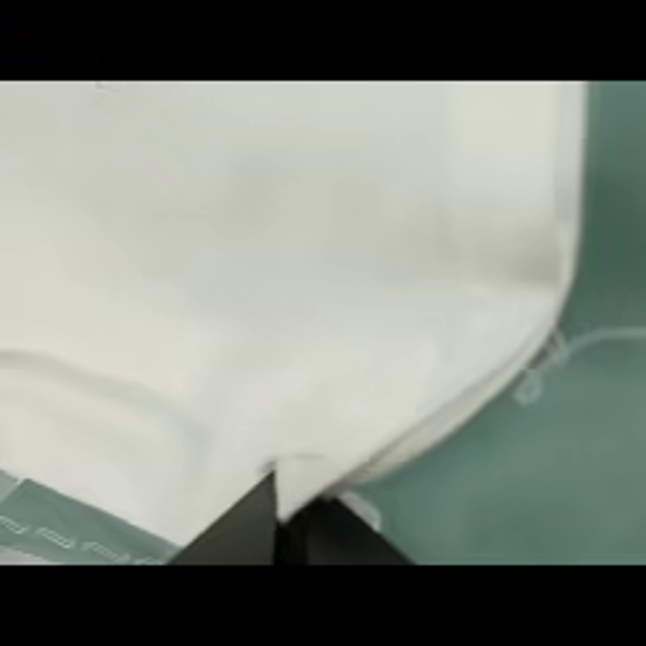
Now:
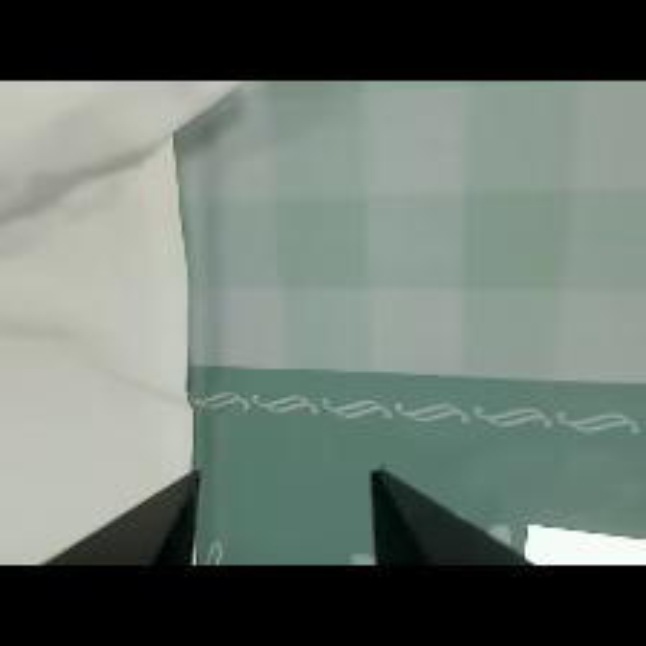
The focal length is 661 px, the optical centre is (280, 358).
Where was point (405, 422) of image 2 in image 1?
out of view
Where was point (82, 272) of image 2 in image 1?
out of view
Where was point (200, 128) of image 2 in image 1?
out of view
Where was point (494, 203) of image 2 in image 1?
out of view
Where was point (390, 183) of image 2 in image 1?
out of view
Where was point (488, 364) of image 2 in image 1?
out of view
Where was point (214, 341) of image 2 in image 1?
out of view
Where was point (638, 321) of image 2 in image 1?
out of view
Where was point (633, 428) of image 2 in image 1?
out of view
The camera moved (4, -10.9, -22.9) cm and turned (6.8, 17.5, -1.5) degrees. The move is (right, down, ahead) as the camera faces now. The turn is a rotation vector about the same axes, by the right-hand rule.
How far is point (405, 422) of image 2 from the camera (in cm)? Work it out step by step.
In image 1: out of view, so can't triangulate
Depth ≈ 33.0 cm
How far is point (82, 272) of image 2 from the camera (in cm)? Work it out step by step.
In image 1: out of view, so can't triangulate
Depth ≈ 34.2 cm
